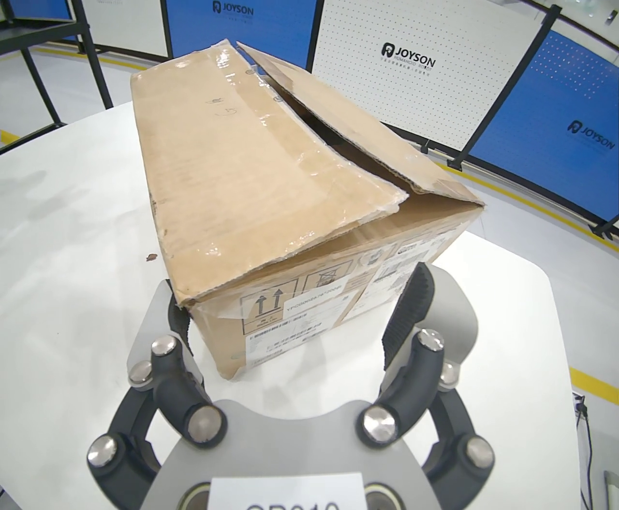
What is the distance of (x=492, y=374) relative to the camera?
28.2 centimetres

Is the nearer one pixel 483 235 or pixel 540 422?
pixel 540 422

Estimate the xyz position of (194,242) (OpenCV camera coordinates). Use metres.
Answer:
(-0.051, -0.009, 0.113)

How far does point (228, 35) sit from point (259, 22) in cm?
32.2

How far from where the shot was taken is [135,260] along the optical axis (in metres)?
0.295

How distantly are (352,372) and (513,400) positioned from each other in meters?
0.208

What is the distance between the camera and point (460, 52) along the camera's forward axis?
4.806 feet

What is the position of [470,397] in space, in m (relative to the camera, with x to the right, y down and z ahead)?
(0.200, 0.157, 0.263)

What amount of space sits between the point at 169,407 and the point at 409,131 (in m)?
2.453

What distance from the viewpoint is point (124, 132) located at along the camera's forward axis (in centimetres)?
46.1

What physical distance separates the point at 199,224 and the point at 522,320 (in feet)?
1.512

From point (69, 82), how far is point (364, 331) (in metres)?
2.973

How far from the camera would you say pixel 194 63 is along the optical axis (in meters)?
0.231

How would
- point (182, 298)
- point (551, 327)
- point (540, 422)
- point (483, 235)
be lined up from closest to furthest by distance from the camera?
point (182, 298) < point (540, 422) < point (551, 327) < point (483, 235)

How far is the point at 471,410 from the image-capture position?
0.254 meters

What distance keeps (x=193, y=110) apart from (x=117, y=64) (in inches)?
125.11

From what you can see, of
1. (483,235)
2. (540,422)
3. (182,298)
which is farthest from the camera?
(483,235)

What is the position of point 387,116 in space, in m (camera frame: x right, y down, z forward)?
(0.767, -1.264, 1.938)

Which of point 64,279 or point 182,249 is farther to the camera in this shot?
point 64,279

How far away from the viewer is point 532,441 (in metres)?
0.241

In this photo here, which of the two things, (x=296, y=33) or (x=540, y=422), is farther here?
(x=296, y=33)

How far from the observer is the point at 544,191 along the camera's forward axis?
1.845 metres

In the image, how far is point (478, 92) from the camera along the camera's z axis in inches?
62.43
